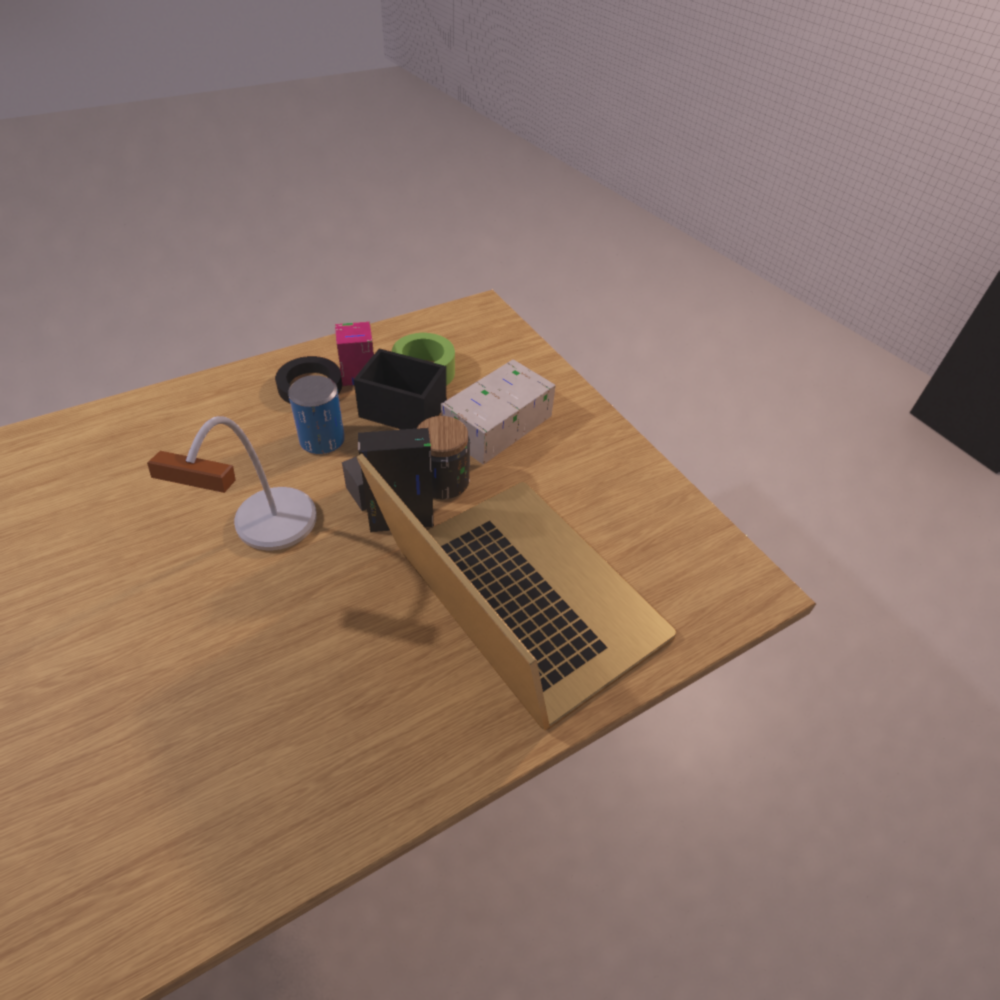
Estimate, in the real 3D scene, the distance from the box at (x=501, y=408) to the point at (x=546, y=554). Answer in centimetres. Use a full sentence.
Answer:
The Euclidean distance from the box at (x=501, y=408) to the point at (x=546, y=554) measures 26.5 cm.
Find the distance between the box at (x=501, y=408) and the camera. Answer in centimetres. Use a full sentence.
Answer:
The distance from the camera to the box at (x=501, y=408) is 113.6 cm.
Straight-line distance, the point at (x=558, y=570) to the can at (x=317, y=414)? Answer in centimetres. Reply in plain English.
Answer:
Straight-line distance, the point at (x=558, y=570) to the can at (x=317, y=414): 43.9 cm.
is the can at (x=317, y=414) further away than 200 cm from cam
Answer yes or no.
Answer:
no
